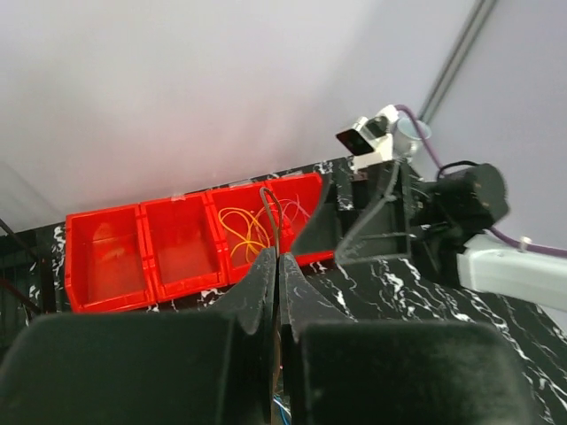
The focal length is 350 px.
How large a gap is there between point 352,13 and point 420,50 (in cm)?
22.0

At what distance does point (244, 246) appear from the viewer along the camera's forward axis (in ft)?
2.244

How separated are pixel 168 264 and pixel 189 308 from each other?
0.317 ft

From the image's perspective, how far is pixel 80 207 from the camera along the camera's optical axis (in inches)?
25.95

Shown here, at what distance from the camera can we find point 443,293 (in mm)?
687

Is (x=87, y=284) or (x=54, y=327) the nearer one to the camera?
(x=54, y=327)

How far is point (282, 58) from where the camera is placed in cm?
60.0

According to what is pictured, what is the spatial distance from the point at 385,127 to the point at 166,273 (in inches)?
17.87

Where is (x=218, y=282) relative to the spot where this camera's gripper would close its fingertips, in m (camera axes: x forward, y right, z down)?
(0.448, -0.113, 0.097)

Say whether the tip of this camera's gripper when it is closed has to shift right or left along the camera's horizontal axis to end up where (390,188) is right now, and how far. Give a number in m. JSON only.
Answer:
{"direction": "right", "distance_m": 0.106}

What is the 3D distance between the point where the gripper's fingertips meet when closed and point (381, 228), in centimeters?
22.5

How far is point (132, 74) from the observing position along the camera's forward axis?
0.509 metres

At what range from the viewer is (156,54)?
501mm

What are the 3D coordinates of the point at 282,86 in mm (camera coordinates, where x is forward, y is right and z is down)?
(646, -5, -243)

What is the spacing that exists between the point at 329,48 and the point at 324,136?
0.223 m

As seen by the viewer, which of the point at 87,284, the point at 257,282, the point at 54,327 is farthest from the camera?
the point at 87,284

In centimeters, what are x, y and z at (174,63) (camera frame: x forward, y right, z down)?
(52.4, -16.8, -23.3)

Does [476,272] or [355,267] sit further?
[355,267]

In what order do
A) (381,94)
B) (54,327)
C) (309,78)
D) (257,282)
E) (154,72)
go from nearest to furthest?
(54,327)
(257,282)
(154,72)
(309,78)
(381,94)

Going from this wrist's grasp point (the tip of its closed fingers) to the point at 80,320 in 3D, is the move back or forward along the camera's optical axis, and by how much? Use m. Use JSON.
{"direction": "back", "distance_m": 0.116}

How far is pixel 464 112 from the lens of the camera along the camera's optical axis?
801 mm

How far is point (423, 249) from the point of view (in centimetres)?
42.9

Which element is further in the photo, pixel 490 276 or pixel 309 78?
pixel 309 78

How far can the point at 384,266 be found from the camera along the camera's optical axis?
0.708m

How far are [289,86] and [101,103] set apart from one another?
0.325 meters

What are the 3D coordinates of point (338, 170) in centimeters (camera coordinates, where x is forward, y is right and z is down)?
(87.5, 13.7, -11.5)

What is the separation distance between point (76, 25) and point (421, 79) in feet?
2.281
